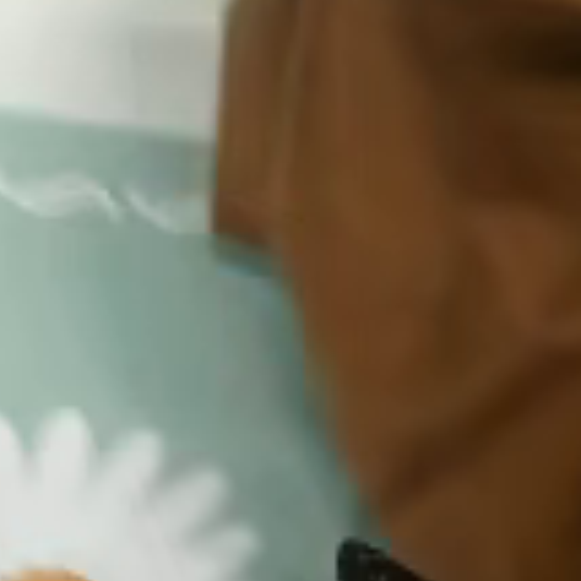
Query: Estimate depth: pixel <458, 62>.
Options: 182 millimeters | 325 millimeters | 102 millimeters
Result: 325 millimeters
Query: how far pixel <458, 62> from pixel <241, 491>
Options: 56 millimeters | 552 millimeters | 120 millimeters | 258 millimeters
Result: 120 millimeters
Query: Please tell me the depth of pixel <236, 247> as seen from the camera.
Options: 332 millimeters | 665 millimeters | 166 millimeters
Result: 332 millimeters
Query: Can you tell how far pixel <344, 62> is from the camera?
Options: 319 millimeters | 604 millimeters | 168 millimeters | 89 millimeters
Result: 319 millimeters
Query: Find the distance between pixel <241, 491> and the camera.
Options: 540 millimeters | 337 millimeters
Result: 337 millimeters
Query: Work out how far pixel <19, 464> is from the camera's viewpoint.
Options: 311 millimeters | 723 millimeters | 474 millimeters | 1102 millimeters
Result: 311 millimeters
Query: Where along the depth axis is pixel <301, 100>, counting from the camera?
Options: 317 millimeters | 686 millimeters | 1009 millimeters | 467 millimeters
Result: 317 millimeters
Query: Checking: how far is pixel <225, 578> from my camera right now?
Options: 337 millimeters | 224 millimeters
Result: 337 millimeters
